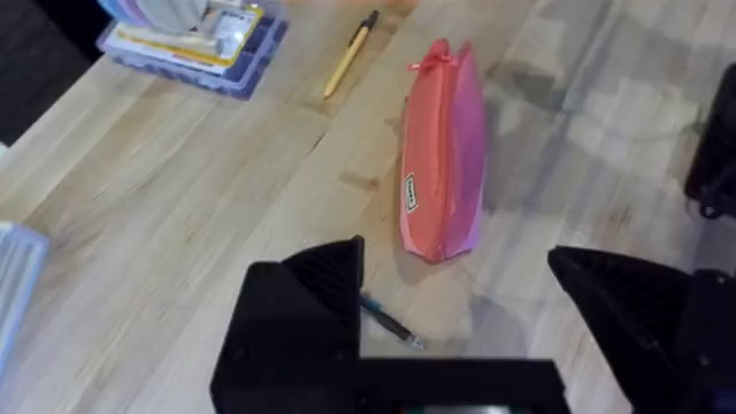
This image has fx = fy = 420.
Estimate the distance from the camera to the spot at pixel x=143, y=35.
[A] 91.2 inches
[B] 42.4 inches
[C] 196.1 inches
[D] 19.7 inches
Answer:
D
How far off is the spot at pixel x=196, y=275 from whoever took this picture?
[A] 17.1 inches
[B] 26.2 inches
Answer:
A
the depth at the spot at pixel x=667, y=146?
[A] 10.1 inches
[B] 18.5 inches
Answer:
B
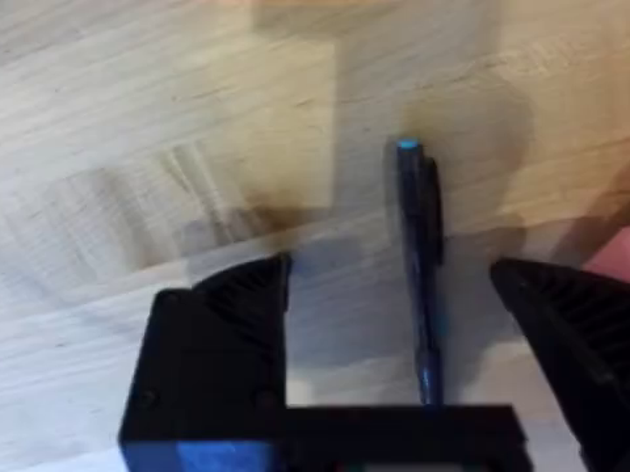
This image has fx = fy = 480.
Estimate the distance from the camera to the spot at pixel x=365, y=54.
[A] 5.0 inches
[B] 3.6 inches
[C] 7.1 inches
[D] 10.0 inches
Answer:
C
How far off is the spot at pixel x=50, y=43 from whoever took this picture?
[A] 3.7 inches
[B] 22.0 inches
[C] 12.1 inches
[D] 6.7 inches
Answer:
D
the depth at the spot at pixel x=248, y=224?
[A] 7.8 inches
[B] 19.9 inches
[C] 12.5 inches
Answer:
A
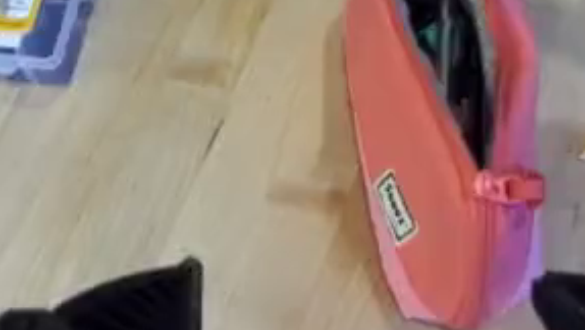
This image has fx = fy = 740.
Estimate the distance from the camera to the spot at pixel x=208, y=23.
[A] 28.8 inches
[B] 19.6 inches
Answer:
B
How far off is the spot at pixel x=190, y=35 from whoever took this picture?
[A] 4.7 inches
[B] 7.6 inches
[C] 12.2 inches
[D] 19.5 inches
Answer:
D
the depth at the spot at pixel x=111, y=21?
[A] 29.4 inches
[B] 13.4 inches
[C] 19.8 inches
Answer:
C
